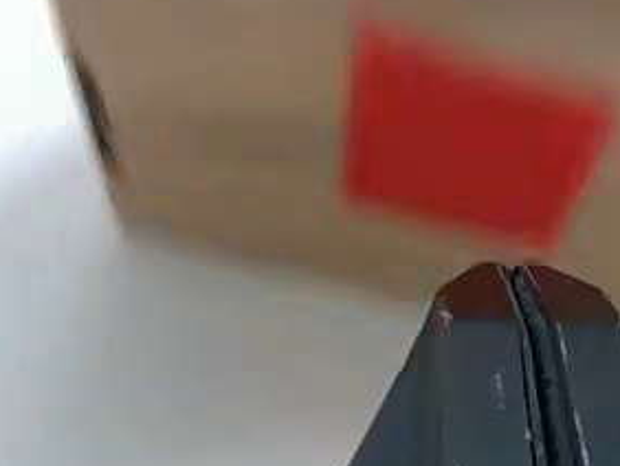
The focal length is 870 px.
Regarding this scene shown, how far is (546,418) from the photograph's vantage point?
0.065m

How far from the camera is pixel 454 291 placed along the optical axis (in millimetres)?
81

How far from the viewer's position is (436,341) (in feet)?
0.240

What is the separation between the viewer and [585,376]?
2.62 inches

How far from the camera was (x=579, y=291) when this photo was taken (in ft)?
0.259
